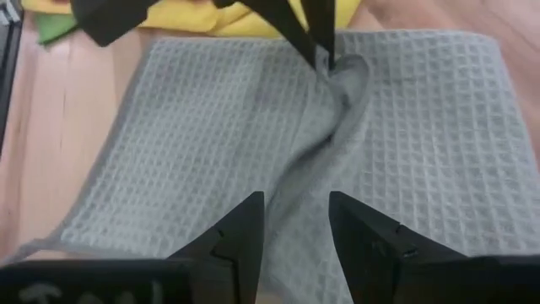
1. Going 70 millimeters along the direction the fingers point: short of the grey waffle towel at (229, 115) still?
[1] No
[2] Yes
[2]
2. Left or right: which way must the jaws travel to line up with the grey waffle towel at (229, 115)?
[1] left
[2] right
[1]
